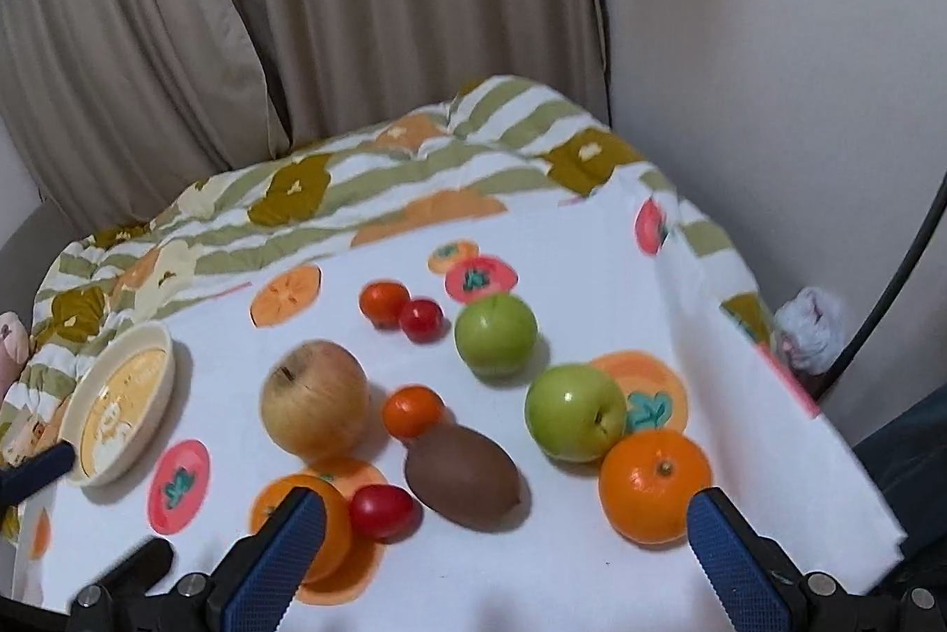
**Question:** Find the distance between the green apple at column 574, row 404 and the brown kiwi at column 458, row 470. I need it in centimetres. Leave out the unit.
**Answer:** 7

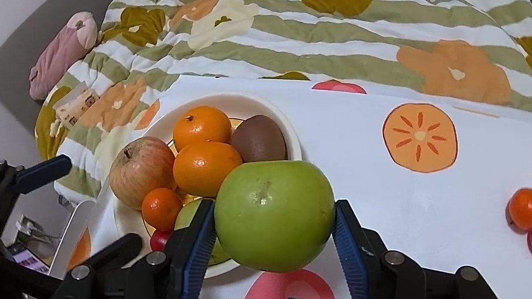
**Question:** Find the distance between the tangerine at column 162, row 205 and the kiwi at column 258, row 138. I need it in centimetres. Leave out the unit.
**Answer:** 10

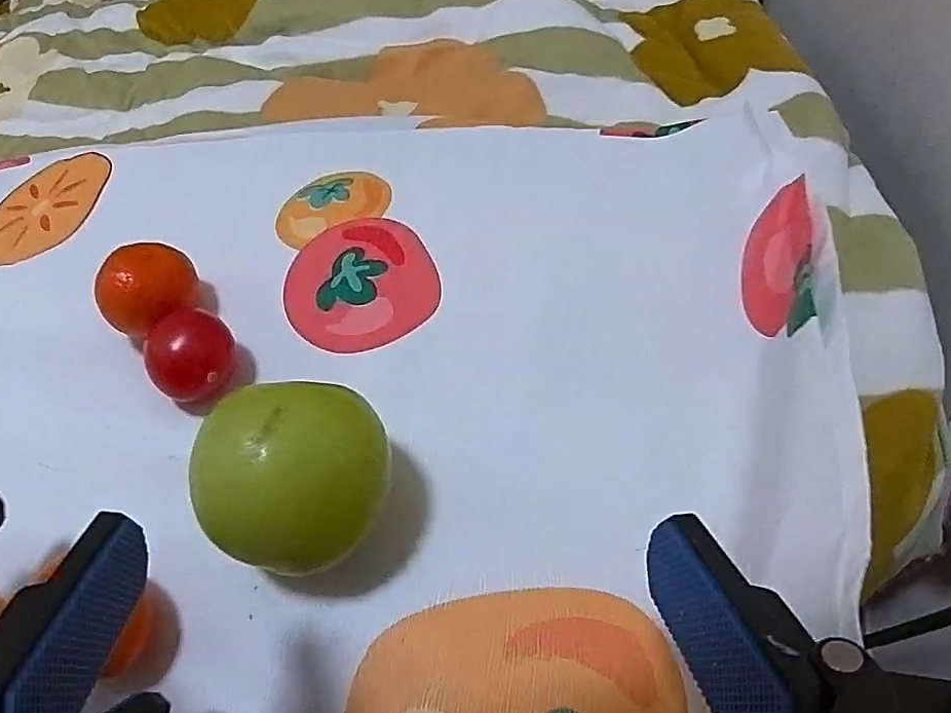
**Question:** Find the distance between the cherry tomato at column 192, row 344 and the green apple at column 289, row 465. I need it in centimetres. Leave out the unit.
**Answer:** 7

